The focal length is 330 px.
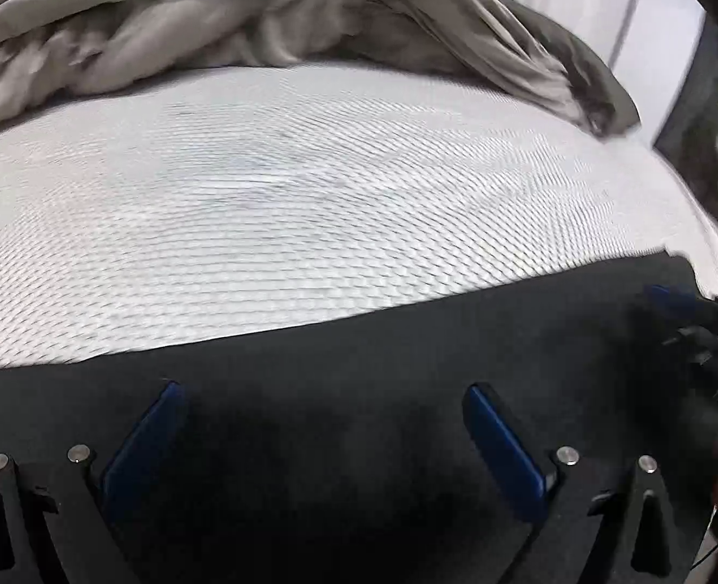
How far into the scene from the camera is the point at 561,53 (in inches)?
17.29

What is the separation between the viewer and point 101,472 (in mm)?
55

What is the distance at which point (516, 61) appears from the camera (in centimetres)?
44.5

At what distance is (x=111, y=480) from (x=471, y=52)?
662 mm

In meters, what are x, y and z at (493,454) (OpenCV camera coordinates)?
(0.043, 0.050, 0.090)

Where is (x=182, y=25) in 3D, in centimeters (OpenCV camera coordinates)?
(-20.1, -32.5, 26.6)

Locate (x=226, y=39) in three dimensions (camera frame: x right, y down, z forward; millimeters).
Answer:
(-167, -343, 332)

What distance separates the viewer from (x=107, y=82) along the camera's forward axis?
10.76 inches

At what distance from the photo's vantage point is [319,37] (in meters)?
0.378

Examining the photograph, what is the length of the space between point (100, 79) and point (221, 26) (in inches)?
6.79

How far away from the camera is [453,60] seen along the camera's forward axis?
47.4 cm

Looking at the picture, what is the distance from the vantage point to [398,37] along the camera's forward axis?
0.434 metres

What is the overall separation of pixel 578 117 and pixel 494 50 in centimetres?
26.7

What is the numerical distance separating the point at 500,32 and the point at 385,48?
0.649 ft

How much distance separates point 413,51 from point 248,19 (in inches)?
10.96

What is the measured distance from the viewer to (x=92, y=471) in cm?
5.4

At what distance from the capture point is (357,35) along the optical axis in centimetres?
41.6
